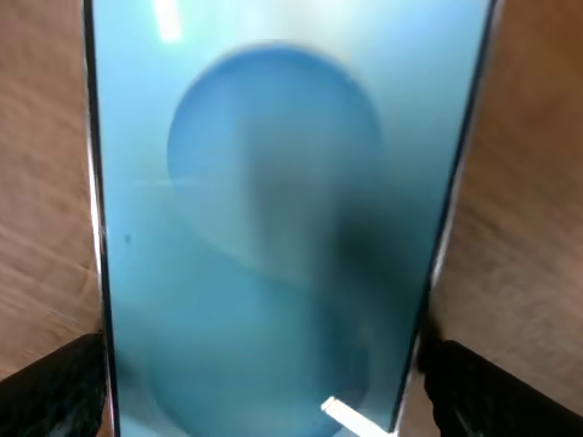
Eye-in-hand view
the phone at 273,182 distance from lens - 3 in
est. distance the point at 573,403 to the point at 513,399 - 2 in
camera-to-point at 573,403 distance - 4 in
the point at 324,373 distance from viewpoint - 4 in
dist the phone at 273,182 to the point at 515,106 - 2 in
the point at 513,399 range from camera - 3 in
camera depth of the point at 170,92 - 3 in
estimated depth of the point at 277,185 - 3 in
